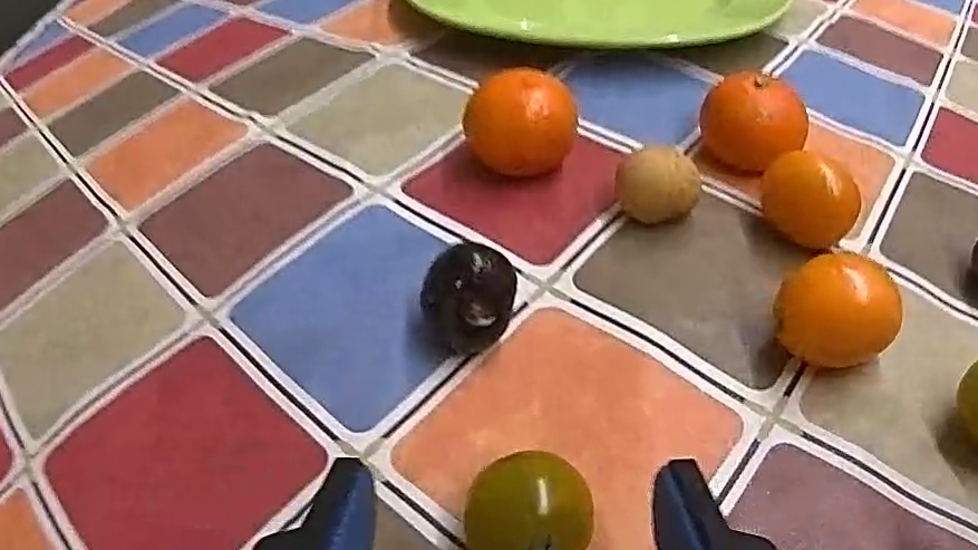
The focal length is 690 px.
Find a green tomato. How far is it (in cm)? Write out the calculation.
Pixel: (530, 510)
Edge pixels: (466, 504), (594, 525)
Apparent size = sqrt((594 - 466)**2 + (525 - 504)**2) = 130 px
Physical size ~ 2.6 cm
Depth = focal length * physical size / apparent size = 690 * 2.6 / 130 = 13.8 cm
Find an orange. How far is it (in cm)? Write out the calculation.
Pixel: (523, 113)
Edge pixels: (470, 97), (571, 148)
Apparent size = sqrt((571 - 470)**2 + (148 - 97)**2) = 113 px
Physical size ~ 3.8 cm
Depth = focal length * physical size / apparent size = 690 * 3.8 / 113 = 23.2 cm
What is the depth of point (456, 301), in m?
0.17
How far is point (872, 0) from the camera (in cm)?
37.2
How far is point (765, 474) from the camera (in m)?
0.15
